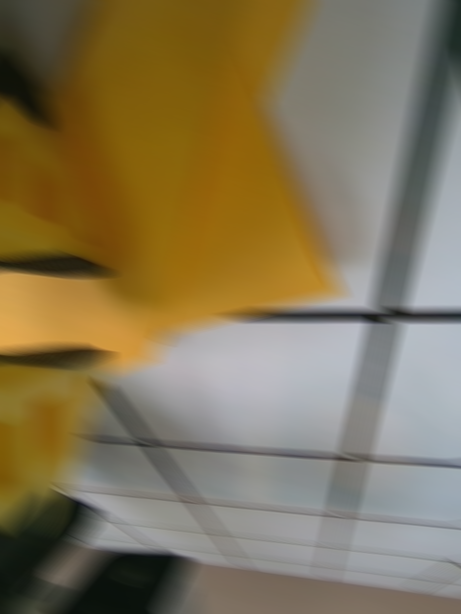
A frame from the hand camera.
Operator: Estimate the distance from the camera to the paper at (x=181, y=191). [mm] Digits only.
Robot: 75
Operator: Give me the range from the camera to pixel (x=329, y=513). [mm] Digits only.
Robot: 244
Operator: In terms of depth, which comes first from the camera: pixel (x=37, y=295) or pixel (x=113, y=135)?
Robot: pixel (x=113, y=135)
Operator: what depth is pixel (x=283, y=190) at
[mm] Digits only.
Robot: 75
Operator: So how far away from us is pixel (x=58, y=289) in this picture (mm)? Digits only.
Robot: 100
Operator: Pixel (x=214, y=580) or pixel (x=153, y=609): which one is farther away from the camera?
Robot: pixel (x=214, y=580)
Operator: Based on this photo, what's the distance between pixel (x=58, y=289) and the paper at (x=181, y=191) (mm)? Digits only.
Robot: 47
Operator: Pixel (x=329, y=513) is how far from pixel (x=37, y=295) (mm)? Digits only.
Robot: 230
